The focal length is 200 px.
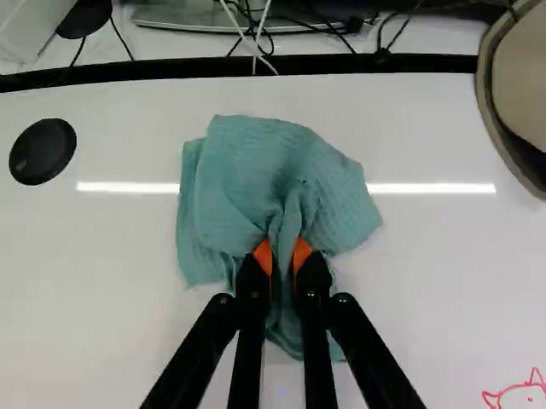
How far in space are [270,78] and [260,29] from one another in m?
0.052

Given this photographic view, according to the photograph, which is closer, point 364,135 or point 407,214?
point 407,214

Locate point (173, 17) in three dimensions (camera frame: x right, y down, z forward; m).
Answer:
(-0.144, -0.265, 0.266)

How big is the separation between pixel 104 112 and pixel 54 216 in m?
0.138

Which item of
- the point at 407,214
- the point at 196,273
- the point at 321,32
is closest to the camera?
the point at 196,273

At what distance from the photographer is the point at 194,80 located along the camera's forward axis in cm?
26.0

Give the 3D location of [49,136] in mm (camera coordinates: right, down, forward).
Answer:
(-286, -94, 241)

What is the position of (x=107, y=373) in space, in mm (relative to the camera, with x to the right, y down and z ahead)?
(-166, 154, 188)

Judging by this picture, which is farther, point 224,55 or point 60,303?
point 224,55

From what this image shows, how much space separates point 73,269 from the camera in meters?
0.210

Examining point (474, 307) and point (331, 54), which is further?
point (331, 54)

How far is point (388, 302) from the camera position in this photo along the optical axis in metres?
0.202

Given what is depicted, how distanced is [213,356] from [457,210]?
271 millimetres

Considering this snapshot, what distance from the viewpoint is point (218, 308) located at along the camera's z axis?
4.60 inches

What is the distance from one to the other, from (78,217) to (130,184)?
6.6cm

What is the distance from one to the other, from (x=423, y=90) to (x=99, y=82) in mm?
426

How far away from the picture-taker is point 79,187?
230 millimetres

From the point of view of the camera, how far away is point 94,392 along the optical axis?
18.4cm

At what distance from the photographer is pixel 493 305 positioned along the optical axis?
20.0 centimetres

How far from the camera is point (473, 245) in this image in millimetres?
214

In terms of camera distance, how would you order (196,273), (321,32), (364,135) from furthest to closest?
1. (321,32)
2. (364,135)
3. (196,273)

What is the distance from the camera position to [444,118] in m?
0.247

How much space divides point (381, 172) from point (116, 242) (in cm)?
30.2
